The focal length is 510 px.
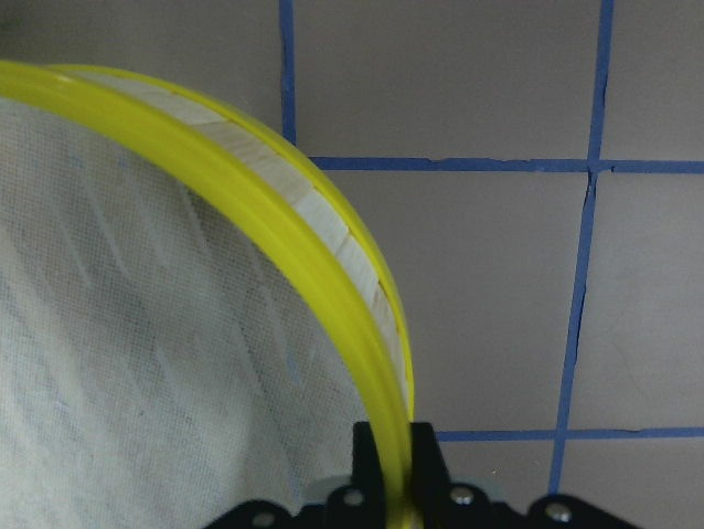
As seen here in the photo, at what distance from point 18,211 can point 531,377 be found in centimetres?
40.2

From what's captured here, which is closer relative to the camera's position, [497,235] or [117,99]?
[117,99]

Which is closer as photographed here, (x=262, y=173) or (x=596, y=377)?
(x=262, y=173)

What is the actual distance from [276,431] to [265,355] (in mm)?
29

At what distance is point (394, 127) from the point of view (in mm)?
388

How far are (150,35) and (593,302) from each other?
0.41 m

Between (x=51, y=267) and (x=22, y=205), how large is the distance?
0.068ft

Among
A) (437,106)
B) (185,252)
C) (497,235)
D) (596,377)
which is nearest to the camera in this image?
(185,252)

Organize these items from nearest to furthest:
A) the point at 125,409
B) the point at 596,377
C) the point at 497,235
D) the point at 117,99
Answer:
the point at 117,99 → the point at 125,409 → the point at 497,235 → the point at 596,377

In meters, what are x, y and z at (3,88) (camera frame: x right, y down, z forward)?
(-0.077, -0.039, 0.113)

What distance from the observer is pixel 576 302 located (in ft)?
1.40

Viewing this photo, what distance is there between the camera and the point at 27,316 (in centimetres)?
17.0

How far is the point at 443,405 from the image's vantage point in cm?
44.8

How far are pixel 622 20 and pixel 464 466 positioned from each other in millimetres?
389

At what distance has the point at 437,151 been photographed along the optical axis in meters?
0.39

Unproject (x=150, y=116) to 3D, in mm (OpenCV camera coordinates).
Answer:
(-45, -33, 114)

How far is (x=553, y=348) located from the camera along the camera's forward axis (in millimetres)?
436

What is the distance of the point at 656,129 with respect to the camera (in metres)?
0.39

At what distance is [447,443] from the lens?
18.03 inches

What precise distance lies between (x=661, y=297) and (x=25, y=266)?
45.2 centimetres

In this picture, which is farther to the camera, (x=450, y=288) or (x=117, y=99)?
(x=450, y=288)

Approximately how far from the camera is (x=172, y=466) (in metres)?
0.18

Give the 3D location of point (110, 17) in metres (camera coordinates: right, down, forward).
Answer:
(-0.173, -0.178, 0.366)
